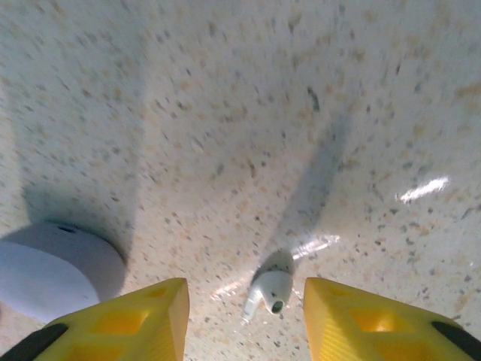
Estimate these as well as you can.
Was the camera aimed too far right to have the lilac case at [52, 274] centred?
yes

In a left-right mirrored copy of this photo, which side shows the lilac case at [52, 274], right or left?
right

